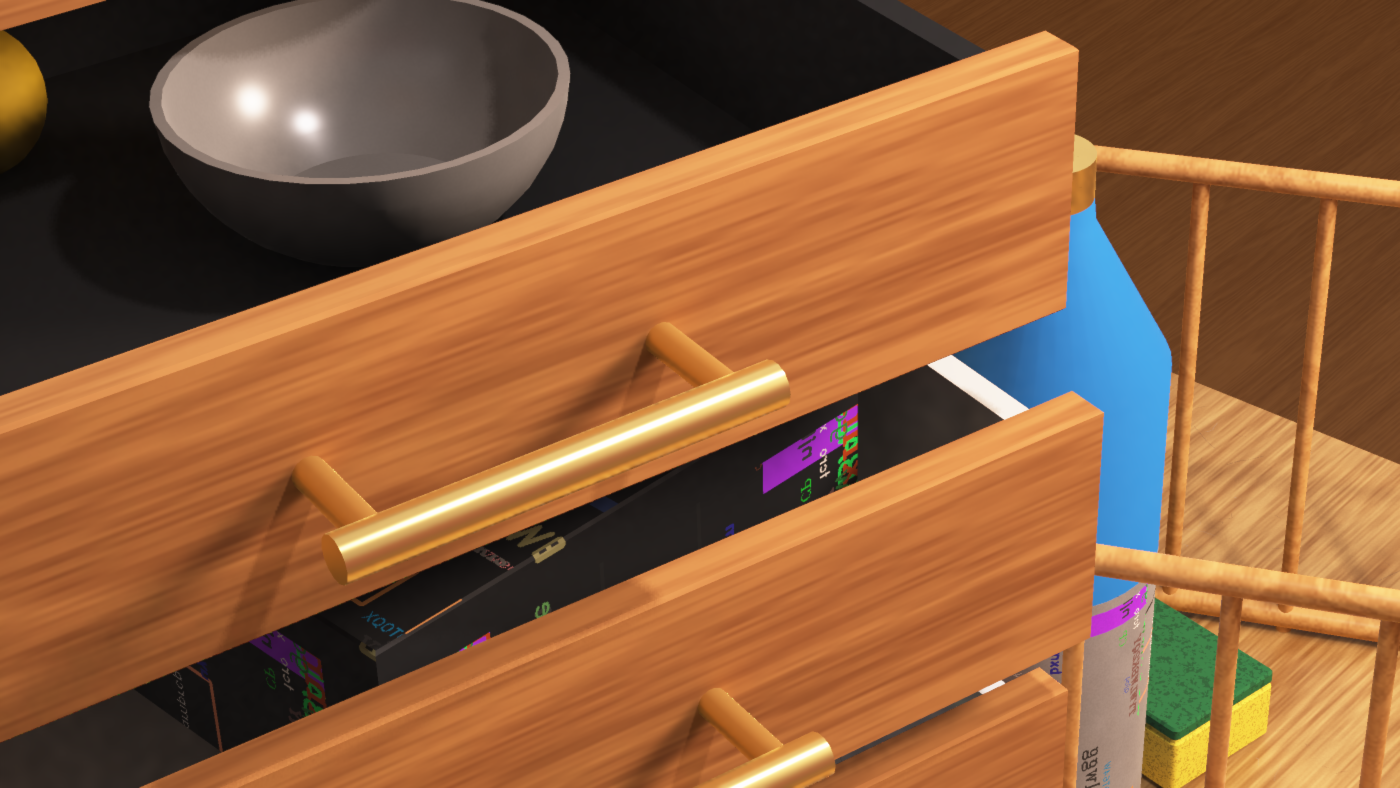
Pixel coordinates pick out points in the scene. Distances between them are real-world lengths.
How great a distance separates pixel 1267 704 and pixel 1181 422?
4.72 inches

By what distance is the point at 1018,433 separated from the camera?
70.4 cm

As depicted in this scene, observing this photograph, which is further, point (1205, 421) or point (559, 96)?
point (1205, 421)

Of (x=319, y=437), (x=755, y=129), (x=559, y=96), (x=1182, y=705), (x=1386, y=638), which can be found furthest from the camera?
(x=1182, y=705)

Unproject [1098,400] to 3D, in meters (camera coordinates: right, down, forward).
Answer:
(0.131, 0.002, 0.951)

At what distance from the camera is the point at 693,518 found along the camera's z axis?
0.710 metres

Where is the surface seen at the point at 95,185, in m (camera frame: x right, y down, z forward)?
(-0.162, -0.056, 0.774)

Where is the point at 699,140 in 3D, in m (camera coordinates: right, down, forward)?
(0.000, -0.069, 0.786)

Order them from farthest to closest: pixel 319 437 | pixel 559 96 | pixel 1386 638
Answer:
1. pixel 1386 638
2. pixel 559 96
3. pixel 319 437

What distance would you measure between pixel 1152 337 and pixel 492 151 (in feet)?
1.118

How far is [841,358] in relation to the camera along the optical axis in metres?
0.673

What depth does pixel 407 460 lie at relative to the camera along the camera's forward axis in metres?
0.612

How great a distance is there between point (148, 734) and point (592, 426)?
166mm

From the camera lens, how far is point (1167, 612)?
1188mm

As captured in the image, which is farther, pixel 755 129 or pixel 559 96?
pixel 755 129

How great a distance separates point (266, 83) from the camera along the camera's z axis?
77.0 cm

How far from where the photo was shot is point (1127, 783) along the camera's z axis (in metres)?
1.058

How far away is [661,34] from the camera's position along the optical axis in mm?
815

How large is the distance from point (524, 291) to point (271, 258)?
0.150 metres

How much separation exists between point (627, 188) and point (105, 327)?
0.163 meters

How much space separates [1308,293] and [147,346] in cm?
279.1

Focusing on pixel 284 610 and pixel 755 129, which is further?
pixel 755 129

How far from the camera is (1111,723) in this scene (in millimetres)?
1031
